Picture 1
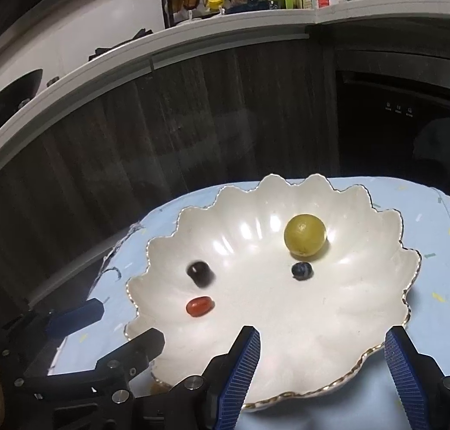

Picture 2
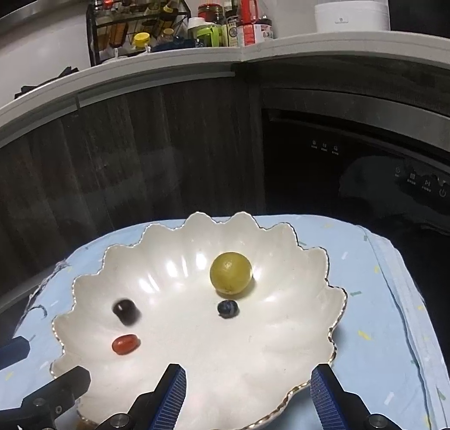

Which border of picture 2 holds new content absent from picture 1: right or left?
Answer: Right
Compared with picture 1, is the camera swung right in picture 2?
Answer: Yes
